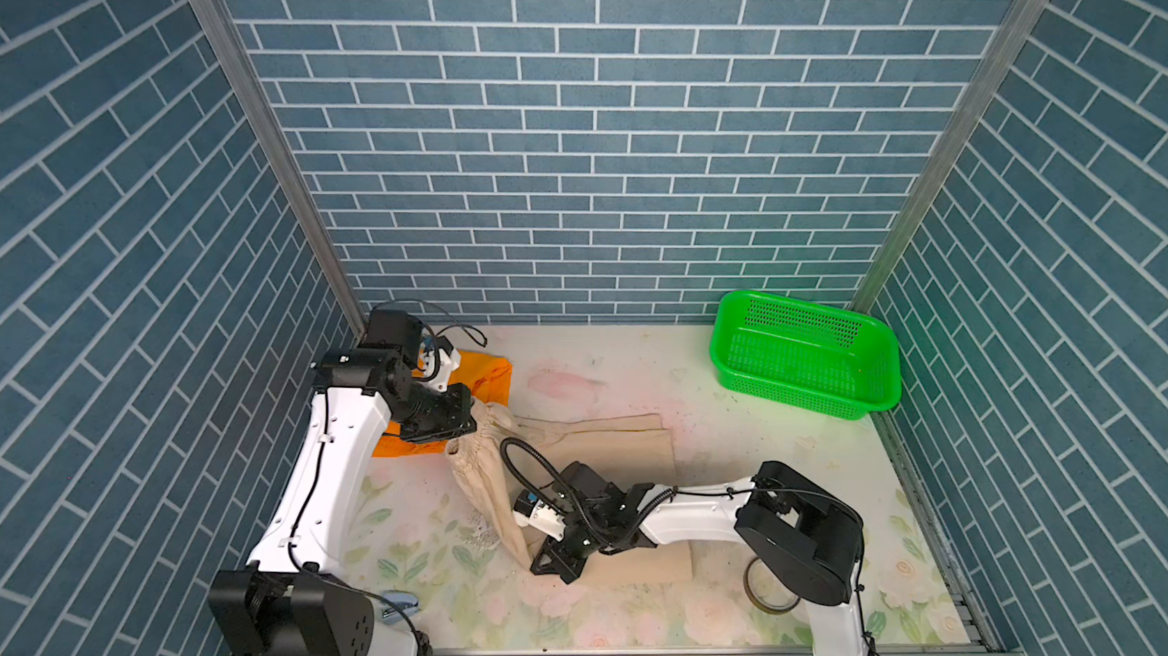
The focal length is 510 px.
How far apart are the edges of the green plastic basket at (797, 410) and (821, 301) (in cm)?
28.2
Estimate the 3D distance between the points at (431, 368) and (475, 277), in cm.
53.8
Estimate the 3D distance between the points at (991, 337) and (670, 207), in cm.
60.1
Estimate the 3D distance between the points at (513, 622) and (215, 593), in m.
0.51
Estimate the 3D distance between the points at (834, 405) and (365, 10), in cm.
107.1
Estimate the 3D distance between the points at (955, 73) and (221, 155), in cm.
119.8
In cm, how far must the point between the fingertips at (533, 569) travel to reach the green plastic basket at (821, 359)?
79.2
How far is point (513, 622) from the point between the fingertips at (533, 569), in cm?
8.3
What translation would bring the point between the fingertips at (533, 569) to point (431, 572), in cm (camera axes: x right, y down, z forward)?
-17.5, 0.9, 1.4
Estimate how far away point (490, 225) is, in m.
1.08
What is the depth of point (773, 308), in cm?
119.6
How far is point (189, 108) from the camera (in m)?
0.75
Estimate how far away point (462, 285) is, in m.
1.21
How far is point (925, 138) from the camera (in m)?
0.93
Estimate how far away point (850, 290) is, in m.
1.21
